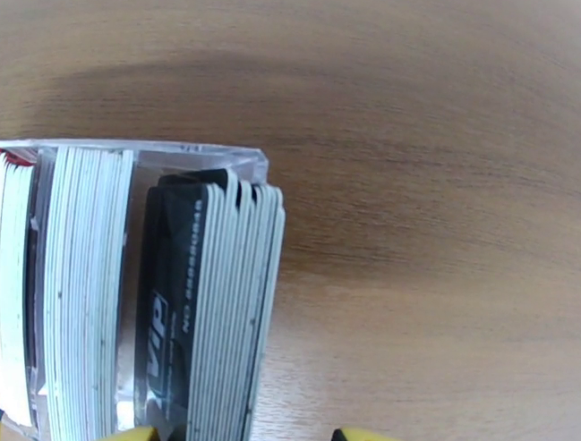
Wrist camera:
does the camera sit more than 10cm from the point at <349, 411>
yes
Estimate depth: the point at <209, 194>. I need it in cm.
Depth: 7.1cm.
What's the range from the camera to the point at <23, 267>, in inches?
The camera is 3.4in from the point at <23, 267>.
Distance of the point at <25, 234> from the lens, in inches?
About 3.4in from the camera.
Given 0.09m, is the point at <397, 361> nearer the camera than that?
no
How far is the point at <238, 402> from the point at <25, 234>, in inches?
Best guess: 2.9in.
